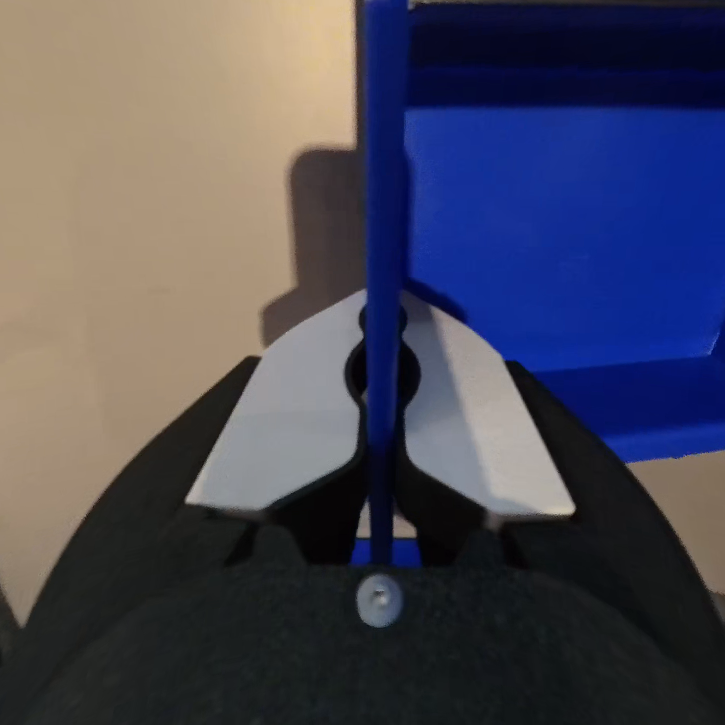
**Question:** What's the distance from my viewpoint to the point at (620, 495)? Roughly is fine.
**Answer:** approximately 7 cm

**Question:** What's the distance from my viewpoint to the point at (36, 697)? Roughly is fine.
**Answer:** approximately 5 cm

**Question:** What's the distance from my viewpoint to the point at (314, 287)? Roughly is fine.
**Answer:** approximately 19 cm

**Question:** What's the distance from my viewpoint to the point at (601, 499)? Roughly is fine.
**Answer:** approximately 7 cm

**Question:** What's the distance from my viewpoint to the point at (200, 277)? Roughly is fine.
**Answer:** approximately 18 cm

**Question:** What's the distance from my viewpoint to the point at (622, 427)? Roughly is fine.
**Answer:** approximately 17 cm

